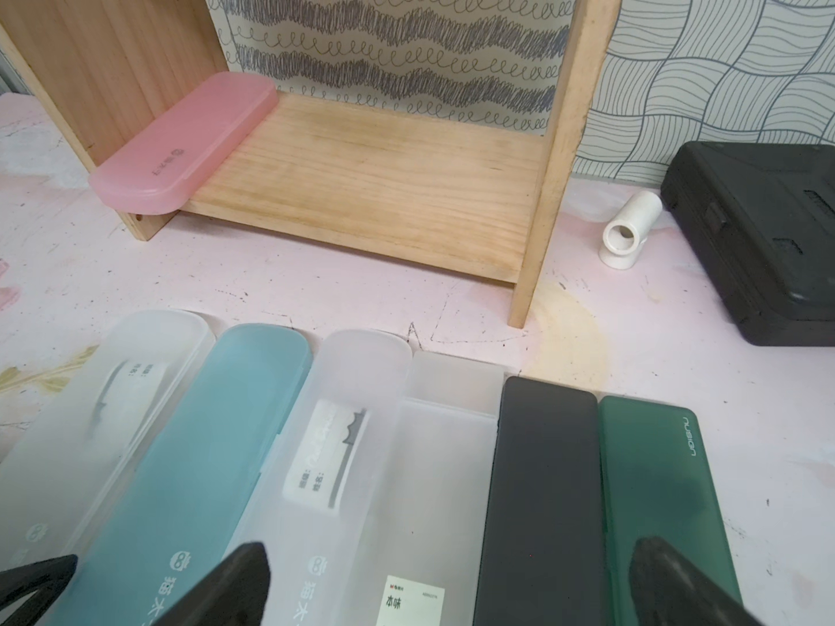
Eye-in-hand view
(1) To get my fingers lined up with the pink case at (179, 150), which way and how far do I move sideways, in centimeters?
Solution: 23.4 centimeters left
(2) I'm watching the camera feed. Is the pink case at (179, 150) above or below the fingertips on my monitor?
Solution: Above
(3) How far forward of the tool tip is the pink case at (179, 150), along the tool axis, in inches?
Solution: 12.0 inches
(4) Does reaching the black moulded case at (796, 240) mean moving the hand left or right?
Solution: Right
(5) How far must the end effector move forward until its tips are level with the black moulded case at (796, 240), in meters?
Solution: 0.279 meters
